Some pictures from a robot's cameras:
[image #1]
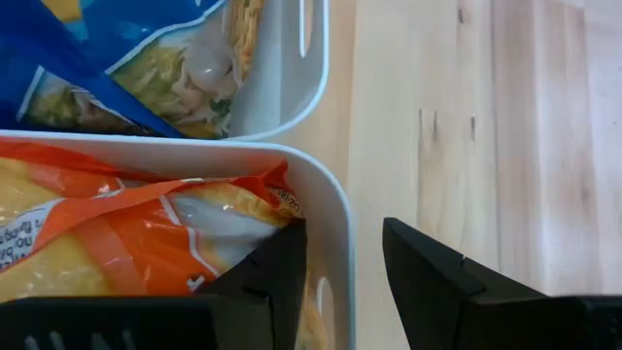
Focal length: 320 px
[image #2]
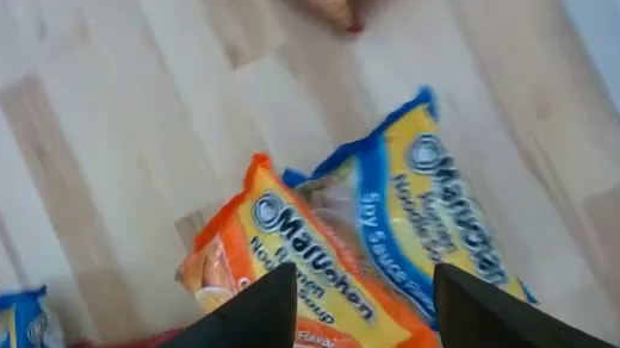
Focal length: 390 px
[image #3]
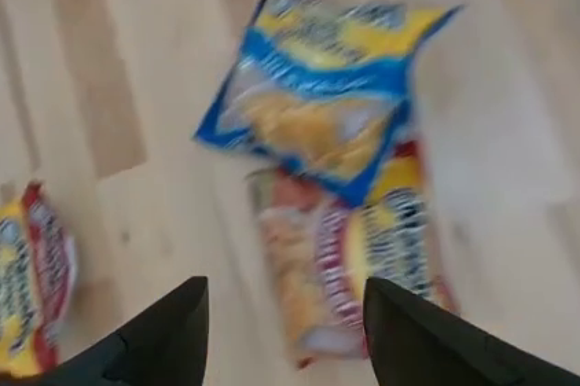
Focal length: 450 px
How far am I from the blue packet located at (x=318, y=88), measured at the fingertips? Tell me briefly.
Around 178 mm, I'd say.
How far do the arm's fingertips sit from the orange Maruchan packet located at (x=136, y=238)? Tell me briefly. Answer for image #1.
That's about 63 mm.
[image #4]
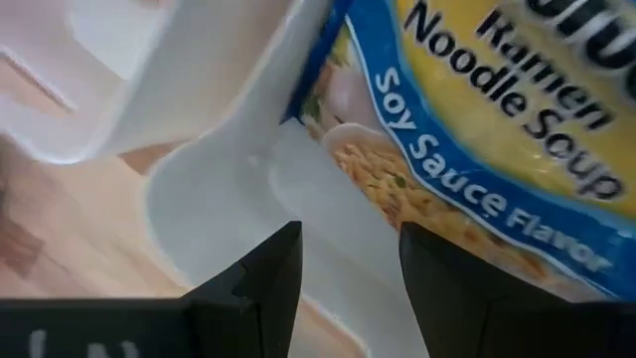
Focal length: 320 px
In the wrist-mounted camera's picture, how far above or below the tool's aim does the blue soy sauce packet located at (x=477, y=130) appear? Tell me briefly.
Jog 38 mm up.
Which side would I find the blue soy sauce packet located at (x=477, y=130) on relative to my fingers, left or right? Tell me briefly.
Looks like right.
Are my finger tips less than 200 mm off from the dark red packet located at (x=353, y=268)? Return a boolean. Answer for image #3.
true
